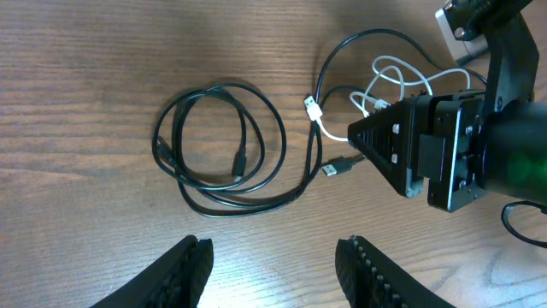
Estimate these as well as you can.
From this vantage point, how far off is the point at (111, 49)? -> About 27 cm
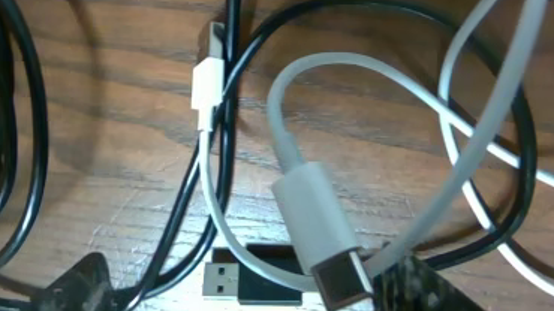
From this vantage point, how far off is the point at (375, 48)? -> About 15 cm
